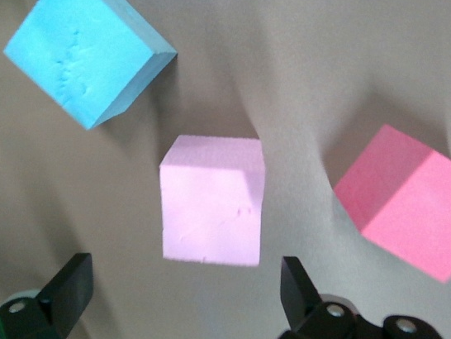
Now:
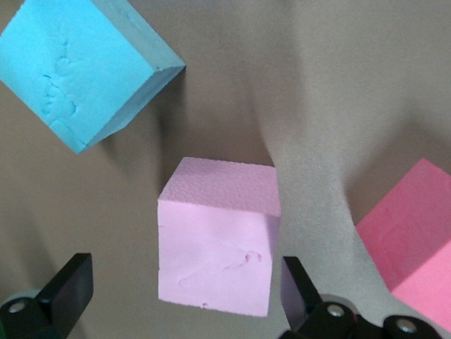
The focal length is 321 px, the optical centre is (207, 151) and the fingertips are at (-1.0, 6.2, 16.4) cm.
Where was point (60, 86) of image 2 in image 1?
[72, 70]
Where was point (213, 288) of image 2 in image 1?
[211, 243]
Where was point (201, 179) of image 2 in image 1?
[196, 150]
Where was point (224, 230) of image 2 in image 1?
[219, 189]
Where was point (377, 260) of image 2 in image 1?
[350, 212]
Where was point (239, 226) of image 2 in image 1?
[231, 185]
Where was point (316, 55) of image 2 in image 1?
[290, 39]
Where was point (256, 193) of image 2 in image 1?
[244, 157]
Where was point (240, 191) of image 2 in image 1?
[230, 157]
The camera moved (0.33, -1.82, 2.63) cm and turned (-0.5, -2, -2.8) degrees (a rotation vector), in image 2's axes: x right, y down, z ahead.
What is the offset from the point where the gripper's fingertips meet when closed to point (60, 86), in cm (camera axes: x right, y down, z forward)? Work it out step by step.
In image 1: (72, 70)
Lens distortion: small
Corrected for the turn = (72, 70) rotated by (0.5, 2, 2.8) degrees = (89, 62)
Disparity in x = 89 - 60 = 29 px
Pixels from centre = 89 - 207 = -118 px
Depth = (focal length * move right - pixels from centre * move ahead) / disparity = (321 * 0.33 - (-118) * 2.63) / 29 = (105.93 - (-310.34)) / 29 = 416.27 / 29 = 14.4 cm
Right of the camera = (x - centre x) * depth / focal length = (60 - 207) * 14.4 / 321 = -6.6 cm
Down from the camera = (y - centre y) * depth / focal length = (86 - 151) * 14.4 / 321 = -2.9 cm
Offset = (right, down, depth) - fingertips = (-6.6, -2.9, 14.4) - (-1.0, 6.2, 16.4) = (-5.6, -9.1, -2.0) cm
Between the fingers? no
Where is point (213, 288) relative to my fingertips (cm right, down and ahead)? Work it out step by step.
In image 1: (211, 243)
Lens distortion: small
Corrected for the turn = (211, 243) rotated by (0.5, 2, 2.8) degrees = (218, 240)
Disparity in y = 240 - 288 = -48 px
Pixels from centre = 240 - 151 = 89 px
Depth = (focal length * move down - pixels from centre * move ahead) / disparity = (321 * (-1.82) - 89 * 2.63) / (-48) = (-584.22 - 234.07) / (-48) = -818.29 / (-48) = 17.0 cm
Right of the camera = (x - centre x) * depth / focal length = (213 - 207) * 17.0 / 321 = 0.3 cm
Down from the camera = (y - centre y) * depth / focal length = (288 - 151) * 17.0 / 321 = 7.3 cm
Offset = (right, down, depth) - fingertips = (0.3, 7.3, 17.0) - (-1.0, 6.2, 16.4) = (1.3, 1.1, 0.6) cm
Between the fingers? maybe
